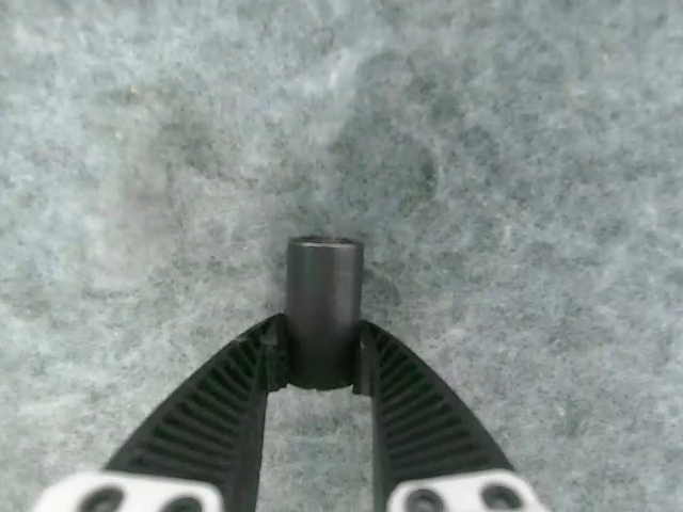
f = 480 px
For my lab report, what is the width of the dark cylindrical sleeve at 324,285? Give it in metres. 0.019 m
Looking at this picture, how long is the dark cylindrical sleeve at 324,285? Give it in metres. 0.037 m
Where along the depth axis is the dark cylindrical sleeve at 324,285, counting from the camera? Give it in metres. 0.114 m
